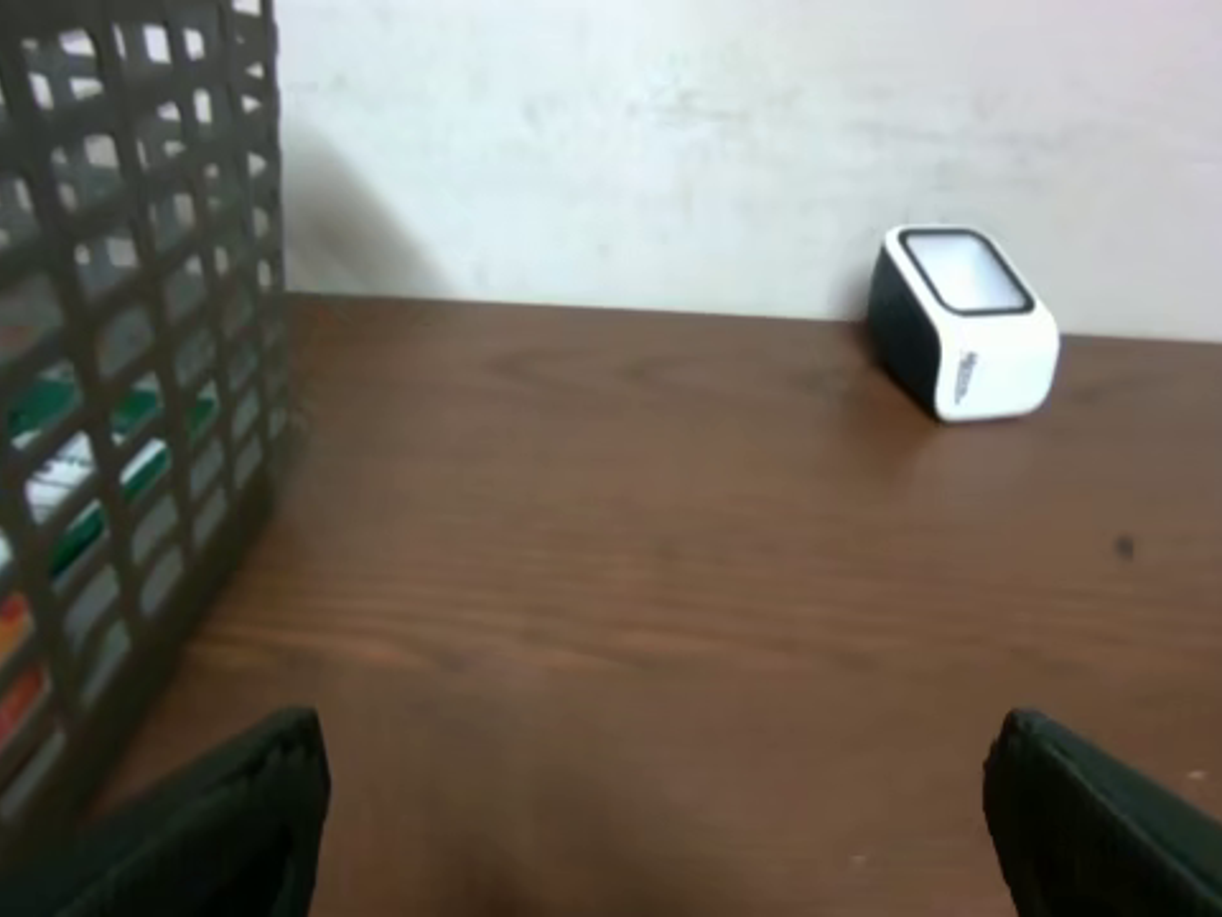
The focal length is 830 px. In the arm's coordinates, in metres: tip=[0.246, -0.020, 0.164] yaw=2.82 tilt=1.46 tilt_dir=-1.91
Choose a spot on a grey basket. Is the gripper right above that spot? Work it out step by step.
Grey basket: pixel (59, 166)
Where the gripper would land: below the image
Error right in the image ≈ -0.146 m
Error up in the image ≈ 0.144 m
Image right, in the arm's axes = (cos(yaw), sin(yaw)) = (cos(2.82), sin(2.82)) = (-0.949, 0.316)
Image up, in the arm's axes = (-sin(yaw), cos(yaw)) = (-0.316, -0.949)
Move = error right × image right + error up × image up = -0.146 × (-0.949, 0.316) + 0.144 × (-0.316, -0.949) = (0.093, -0.183) m
New position = tip + move = (0.246, -0.020) + (0.093, -0.183) = (0.339, -0.203) m
Distance to move = √(0.093² + (-0.183)²) = 0.205 m
Lined up (within 0.02 m)? 0.205 ≥ 0.02, so no
